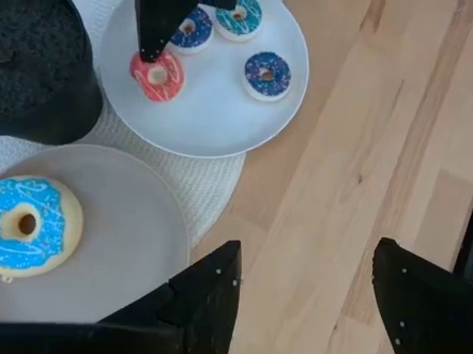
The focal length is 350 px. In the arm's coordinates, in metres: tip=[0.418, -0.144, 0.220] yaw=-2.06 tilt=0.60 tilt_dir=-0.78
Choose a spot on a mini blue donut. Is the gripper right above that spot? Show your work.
Mini blue donut: pixel (266, 68)
Going straight down, the gripper lands at: (231, 268)
Offset right in the image ≈ 0.029 m
Offset up in the image ≈ 0.192 m
Image right, in the arm's axes = (cos(yaw), sin(yaw)) = (cos(-2.06), sin(-2.06)) = (-0.470, -0.883)
Image up, in the arm's axes = (-sin(yaw), cos(yaw)) = (0.883, -0.470)
Move = offset right × image right + offset up × image up = 0.029 × (-0.470, -0.883) + 0.192 × (0.883, -0.470) = (0.156, -0.116) m
New position = tip + move = (0.418, -0.144) + (0.156, -0.116) = (0.574, -0.260) m
Distance to move = √(0.156² + (-0.116)²) = 0.194 m
Lined up (within 0.02 m)? 0.194 ≥ 0.02, so no
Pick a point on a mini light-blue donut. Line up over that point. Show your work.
Mini light-blue donut: pixel (15, 255)
Going straight down, the gripper lands at: (231, 268)
Offset right in the image ≈ -0.172 m
Offset up in the image ≈ 0.009 m
Image right, in the arm's axes = (cos(yaw), sin(yaw)) = (cos(-2.06), sin(-2.06)) = (-0.470, -0.883)
Image up, in the arm's axes = (-sin(yaw), cos(yaw)) = (0.883, -0.470)
Move = offset right × image right + offset up × image up = -0.172 × (-0.470, -0.883) + 0.009 × (0.883, -0.470) = (0.089, 0.148) m
New position = tip + move = (0.418, -0.144) + (0.089, 0.148) = (0.507, 0.004) m
Distance to move = √(0.089² + 0.148²) = 0.173 m
Lined up before moving (within 0.02 m)? 0.173 ≥ 0.02, so no
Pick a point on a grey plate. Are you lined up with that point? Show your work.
Grey plate: pixel (131, 252)
Going straight down, the gripper lands at: (231, 268)
Offset right in the image ≈ -0.090 m
Offset up in the image ≈ 0.013 m
Image right, in the arm's axes = (cos(yaw), sin(yaw)) = (cos(-2.06), sin(-2.06)) = (-0.470, -0.883)
Image up, in the arm's axes = (-sin(yaw), cos(yaw)) = (0.883, -0.470)
Move = offset right × image right + offset up × image up = -0.090 × (-0.470, -0.883) + 0.013 × (0.883, -0.470) = (0.054, 0.073) m
New position = tip + move = (0.418, -0.144) + (0.054, 0.073) = (0.472, -0.071) m
Distance to move = √(0.054² + 0.073²) = 0.091 m
Lined up (within 0.02 m)? 0.091 ≥ 0.02, so no
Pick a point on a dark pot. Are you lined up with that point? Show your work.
Dark pot: pixel (29, 97)
Going straight down, the gripper lands at: (231, 268)
Offset right in the image ≈ -0.152 m
Offset up in the image ≈ 0.116 m
Image right, in the arm's axes = (cos(yaw), sin(yaw)) = (cos(-2.06), sin(-2.06)) = (-0.470, -0.883)
Image up, in the arm's axes = (-sin(yaw), cos(yaw)) = (0.883, -0.470)
Move = offset right × image right + offset up × image up = -0.152 × (-0.470, -0.883) + 0.116 × (0.883, -0.470) = (0.174, 0.080) m
New position = tip + move = (0.418, -0.144) + (0.174, 0.080) = (0.592, -0.064) m
Distance to move = √(0.174² + 0.080²) = 0.192 m
Lined up (within 0.02 m)? 0.192 ≥ 0.02, so no
